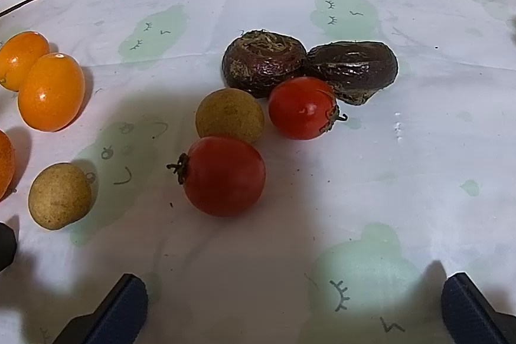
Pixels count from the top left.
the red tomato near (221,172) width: 28 mm.
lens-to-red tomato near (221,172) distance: 117 mm.
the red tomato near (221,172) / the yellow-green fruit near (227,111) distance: 30 mm.
